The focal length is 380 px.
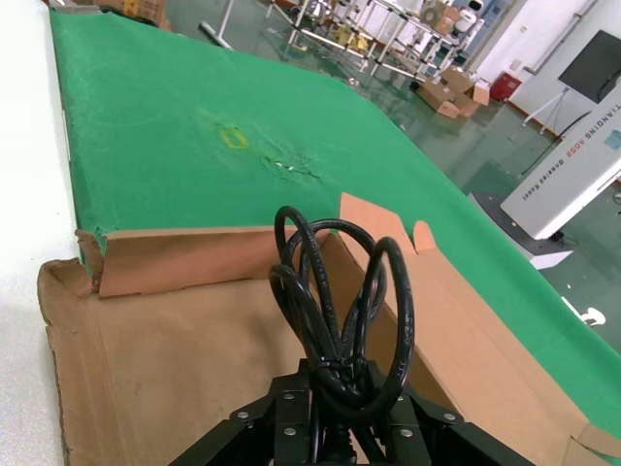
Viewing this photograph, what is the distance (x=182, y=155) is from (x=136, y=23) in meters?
0.337

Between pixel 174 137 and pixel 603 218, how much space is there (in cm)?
511.6

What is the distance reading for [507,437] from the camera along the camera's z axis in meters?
0.299

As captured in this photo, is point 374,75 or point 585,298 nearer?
point 585,298

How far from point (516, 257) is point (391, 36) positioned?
13.814 ft

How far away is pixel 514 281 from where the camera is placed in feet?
1.724

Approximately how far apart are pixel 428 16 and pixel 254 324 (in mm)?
4914

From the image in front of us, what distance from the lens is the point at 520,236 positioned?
6.793 feet

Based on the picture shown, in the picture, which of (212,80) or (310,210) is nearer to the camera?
(310,210)

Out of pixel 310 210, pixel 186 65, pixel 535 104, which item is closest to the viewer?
pixel 310 210

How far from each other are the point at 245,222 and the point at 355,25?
14.550 feet

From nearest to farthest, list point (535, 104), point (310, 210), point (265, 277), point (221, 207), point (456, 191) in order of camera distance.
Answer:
point (265, 277) < point (221, 207) < point (310, 210) < point (456, 191) < point (535, 104)

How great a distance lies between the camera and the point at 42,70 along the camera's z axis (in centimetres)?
40.1

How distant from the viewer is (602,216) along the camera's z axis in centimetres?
426.8

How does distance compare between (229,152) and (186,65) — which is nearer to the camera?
(229,152)

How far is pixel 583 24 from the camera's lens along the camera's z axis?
17.945 feet

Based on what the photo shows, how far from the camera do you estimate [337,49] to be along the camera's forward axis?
447.9 centimetres

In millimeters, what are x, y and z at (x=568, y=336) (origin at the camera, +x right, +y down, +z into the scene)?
(324, 128, 477)

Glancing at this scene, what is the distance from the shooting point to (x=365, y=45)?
4246 millimetres

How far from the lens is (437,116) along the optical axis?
169.64 inches

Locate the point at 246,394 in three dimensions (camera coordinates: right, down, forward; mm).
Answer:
(-42, 101, 240)

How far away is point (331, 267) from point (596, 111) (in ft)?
7.050

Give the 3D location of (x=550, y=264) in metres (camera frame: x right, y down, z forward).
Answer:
(1.432, 0.177, 2.267)
